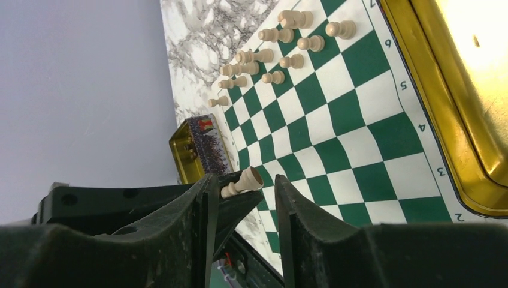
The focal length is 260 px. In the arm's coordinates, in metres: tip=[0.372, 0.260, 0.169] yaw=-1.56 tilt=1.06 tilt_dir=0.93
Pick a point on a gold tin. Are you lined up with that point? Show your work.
Gold tin: at (454, 45)
Spot straight below the gripper: (387, 135)
Offset right in the image ≈ 0.039 m
Offset up in the image ≈ 0.073 m
Image right, in the arm's axes = (cos(yaw), sin(yaw)) = (cos(-1.56), sin(-1.56)) = (0.011, -1.000)
Image up, in the arm's axes = (-sin(yaw), cos(yaw)) = (1.000, 0.011)
Move = offset right * image right + offset up * image up = 0.039 * (0.011, -1.000) + 0.073 * (1.000, 0.011) = (0.073, -0.038) m
Goal = tip + move = (0.372, 0.260) + (0.073, -0.038) = (0.445, 0.222) m
Length of the move = sqrt(0.073^2 + (-0.038)^2) = 0.082 m
Lined up (within 0.02 m)? 0.082 >= 0.02, so no
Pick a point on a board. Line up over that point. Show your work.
Board: at (330, 129)
Spot straight below the gripper: (387, 135)
Offset right in the image ≈ -0.061 m
Offset up in the image ≈ -0.007 m (measured in the arm's xy plane; from this camera angle, the point appears above the landing spot)
Image right, in the arm's axes = (cos(yaw), sin(yaw)) = (cos(-1.56), sin(-1.56)) = (0.011, -1.000)
Image up, in the arm's axes = (-sin(yaw), cos(yaw)) = (1.000, 0.011)
Move = offset right * image right + offset up * image up = -0.061 * (0.011, -1.000) + (-0.007) * (1.000, 0.011) = (-0.008, 0.061) m
Goal = tip + move = (0.372, 0.260) + (-0.008, 0.061) = (0.364, 0.321) m
Length of the move = sqrt((-0.008)^2 + 0.061^2) = 0.062 m
Lined up already (within 0.02 m)? 0.062 >= 0.02, so no
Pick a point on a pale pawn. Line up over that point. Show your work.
Pale pawn: at (342, 29)
Spot straight below the gripper: (387, 135)
Offset right in the image ≈ -0.044 m
Offset up in the image ≈ 0.088 m
Image right, in the arm's axes = (cos(yaw), sin(yaw)) = (cos(-1.56), sin(-1.56)) = (0.011, -1.000)
Image up, in the arm's axes = (-sin(yaw), cos(yaw)) = (1.000, 0.011)
Move = offset right * image right + offset up * image up = -0.044 * (0.011, -1.000) + 0.088 * (1.000, 0.011) = (0.088, 0.045) m
Goal = tip + move = (0.372, 0.260) + (0.088, 0.045) = (0.460, 0.305) m
Length of the move = sqrt(0.088^2 + 0.045^2) = 0.099 m
Lined up already (within 0.02 m)? 0.099 >= 0.02, so no
